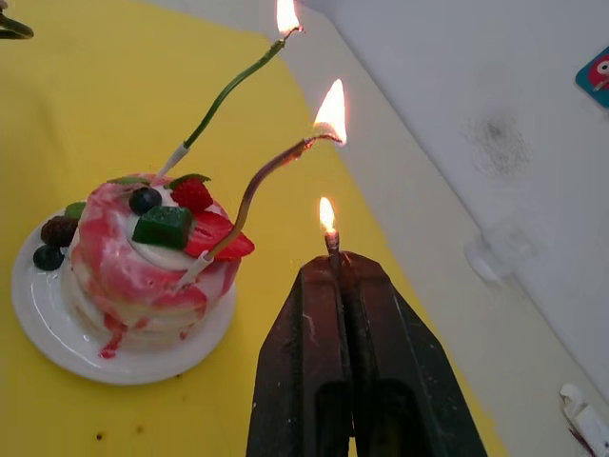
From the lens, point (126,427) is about 0.20 m away.
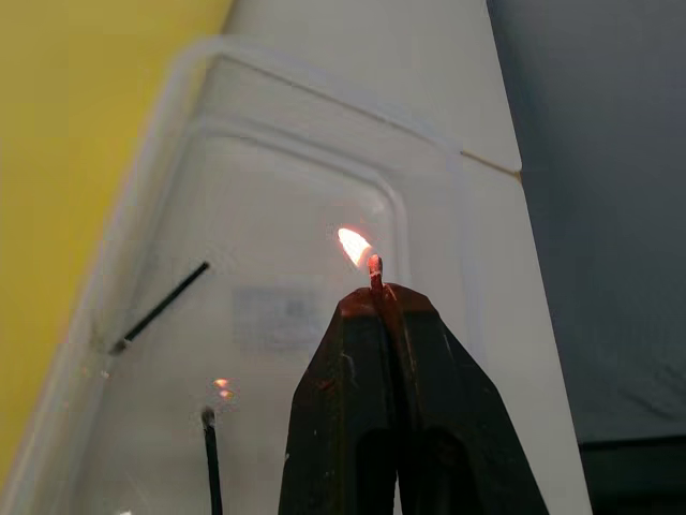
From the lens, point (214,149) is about 0.21 m away.
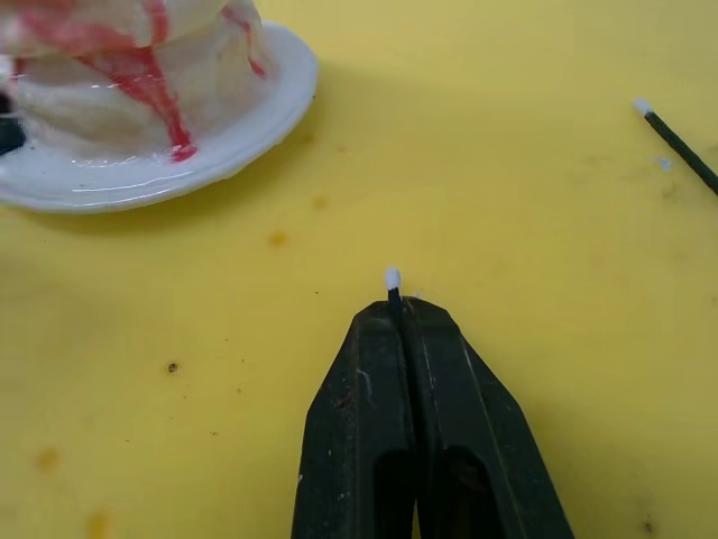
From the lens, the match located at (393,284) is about 0.11 m away.
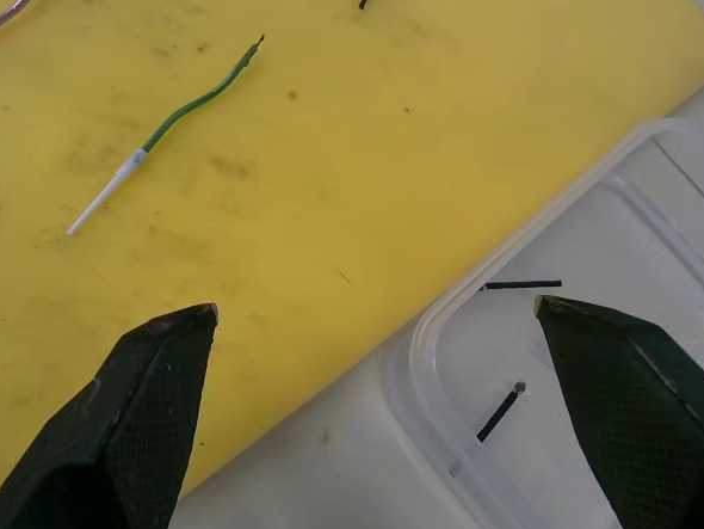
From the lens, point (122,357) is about 0.07 m away.
